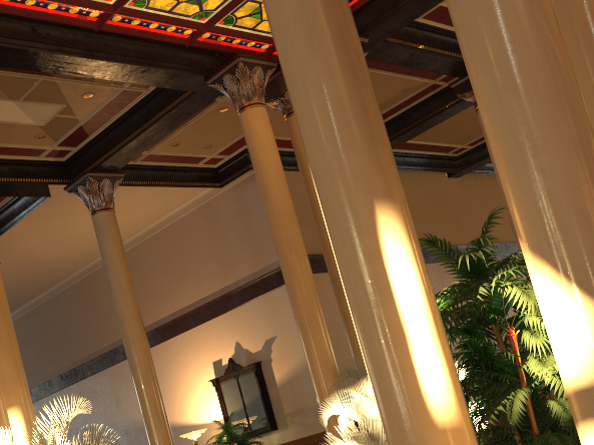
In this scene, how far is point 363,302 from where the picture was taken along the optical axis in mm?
3467

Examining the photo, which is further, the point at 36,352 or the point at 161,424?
the point at 36,352

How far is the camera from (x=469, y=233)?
62.8 ft

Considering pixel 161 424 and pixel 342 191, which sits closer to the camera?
pixel 342 191

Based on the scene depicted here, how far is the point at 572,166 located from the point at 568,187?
7 centimetres

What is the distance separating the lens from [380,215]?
350 cm

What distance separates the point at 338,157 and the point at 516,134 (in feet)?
2.65

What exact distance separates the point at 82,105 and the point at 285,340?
5.84 metres

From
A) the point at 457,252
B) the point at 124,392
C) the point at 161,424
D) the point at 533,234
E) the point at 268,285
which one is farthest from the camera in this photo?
the point at 124,392

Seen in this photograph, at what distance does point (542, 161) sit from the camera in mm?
2951

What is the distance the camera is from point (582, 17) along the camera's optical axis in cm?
373

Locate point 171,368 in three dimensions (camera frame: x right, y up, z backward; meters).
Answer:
(-2.50, -2.97, -17.61)

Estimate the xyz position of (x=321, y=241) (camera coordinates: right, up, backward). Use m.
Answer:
(0.32, -0.24, -11.13)

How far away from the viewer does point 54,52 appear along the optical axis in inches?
373

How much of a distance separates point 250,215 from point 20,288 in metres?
6.74

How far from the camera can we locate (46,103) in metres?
11.2

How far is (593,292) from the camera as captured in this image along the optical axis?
2.83 meters

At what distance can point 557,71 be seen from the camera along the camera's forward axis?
9.92 ft

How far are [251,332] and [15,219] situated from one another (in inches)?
180

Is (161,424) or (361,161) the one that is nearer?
(361,161)

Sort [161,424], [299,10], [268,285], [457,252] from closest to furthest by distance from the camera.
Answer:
[299,10] < [457,252] < [161,424] < [268,285]

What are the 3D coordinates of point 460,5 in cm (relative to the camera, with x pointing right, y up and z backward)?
(57, 76, -318)

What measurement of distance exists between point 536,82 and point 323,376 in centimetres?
739
